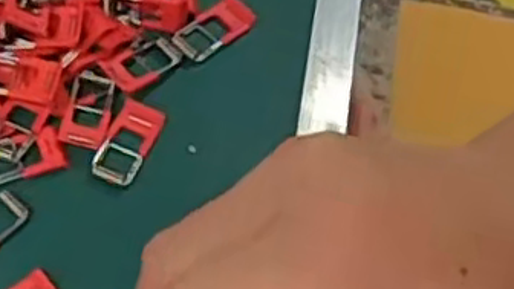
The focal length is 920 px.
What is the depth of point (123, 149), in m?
0.364
